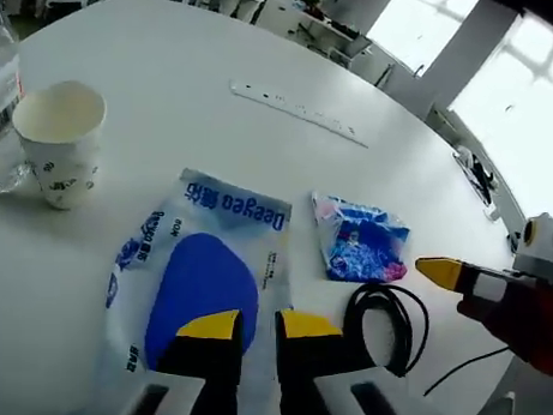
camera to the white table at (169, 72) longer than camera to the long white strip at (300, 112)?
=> No
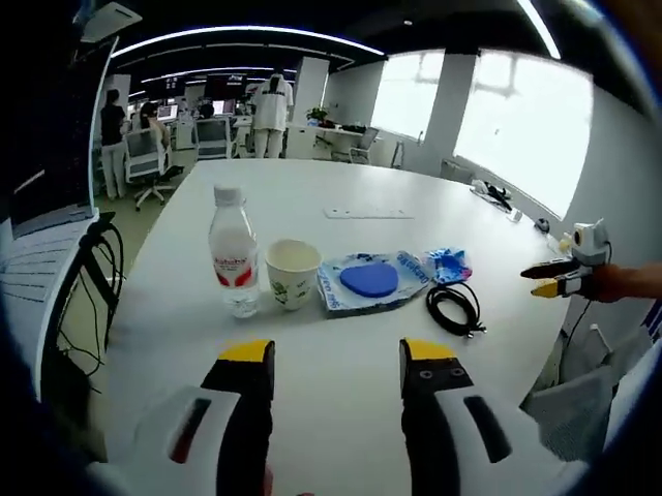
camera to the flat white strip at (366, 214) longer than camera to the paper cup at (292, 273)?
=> Yes
